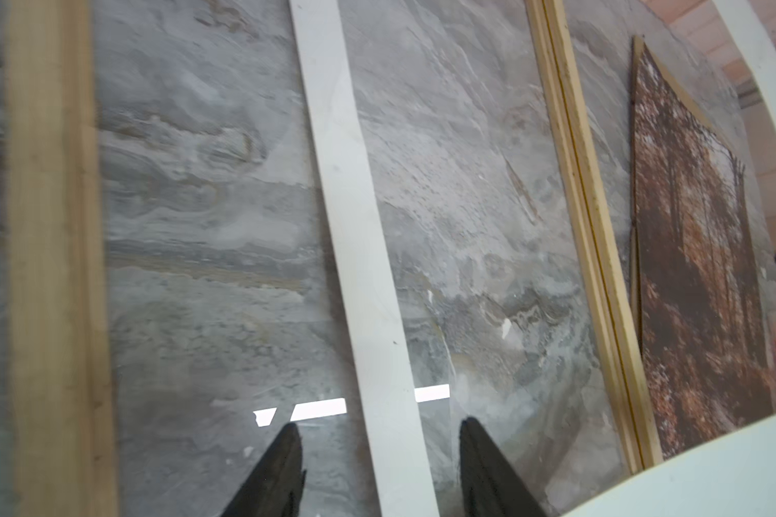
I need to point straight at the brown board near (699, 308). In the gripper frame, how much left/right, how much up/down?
right: 0.337 m and down: 0.130 m
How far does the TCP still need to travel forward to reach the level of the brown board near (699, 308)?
0.226 m
